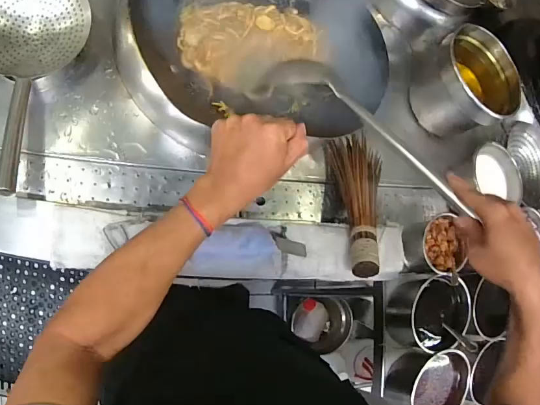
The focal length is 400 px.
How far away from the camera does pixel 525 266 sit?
34.1 centimetres

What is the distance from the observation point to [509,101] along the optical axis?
0.790 metres

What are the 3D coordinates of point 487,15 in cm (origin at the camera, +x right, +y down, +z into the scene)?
(71.5, -55.0, 103.9)

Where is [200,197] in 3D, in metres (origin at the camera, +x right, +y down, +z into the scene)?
(-0.074, -0.005, 0.424)

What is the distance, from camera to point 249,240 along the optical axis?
0.626 m

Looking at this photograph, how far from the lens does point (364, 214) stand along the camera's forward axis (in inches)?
27.53

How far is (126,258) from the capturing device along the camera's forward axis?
0.379 meters

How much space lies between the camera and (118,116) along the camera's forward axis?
68.6 centimetres

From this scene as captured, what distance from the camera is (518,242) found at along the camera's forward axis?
1.152 feet

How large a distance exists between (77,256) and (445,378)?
0.700 m

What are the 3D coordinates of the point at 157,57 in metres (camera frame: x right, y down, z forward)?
(-0.163, -0.207, 0.537)

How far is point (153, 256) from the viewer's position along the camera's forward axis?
1.276 feet

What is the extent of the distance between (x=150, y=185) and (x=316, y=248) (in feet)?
1.012

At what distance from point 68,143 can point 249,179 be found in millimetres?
415

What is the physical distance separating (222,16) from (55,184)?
0.419 metres

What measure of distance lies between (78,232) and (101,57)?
1.148 feet

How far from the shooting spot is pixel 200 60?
0.599m

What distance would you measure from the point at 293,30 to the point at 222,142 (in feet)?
1.141
